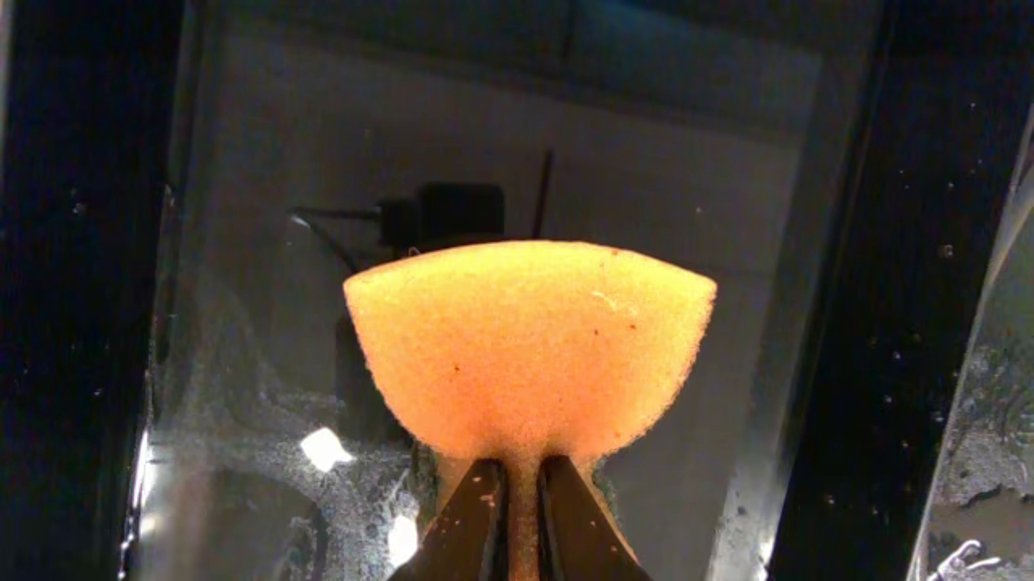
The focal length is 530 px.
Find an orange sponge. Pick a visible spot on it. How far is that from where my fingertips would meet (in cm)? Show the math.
Where the fingertips would meet: at (515, 477), depth ≈ 9.5 cm
Orange sponge: at (530, 347), depth ≈ 8.5 cm
Forward = object depth - fingertip depth = 8.5 - 9.5 = -1.0 cm
Right of the fingertips ≈ 0.3 cm
Down from the fingertips ≈ -2.5 cm
Distance = sqrt(forward^2 + right^2 + down^2) = sqrt((-1.0)^2 + 0.3^2 + (-2.5)^2) = 2.7 cm
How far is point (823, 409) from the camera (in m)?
0.144
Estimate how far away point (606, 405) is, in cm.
8.8
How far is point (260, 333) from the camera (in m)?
0.125
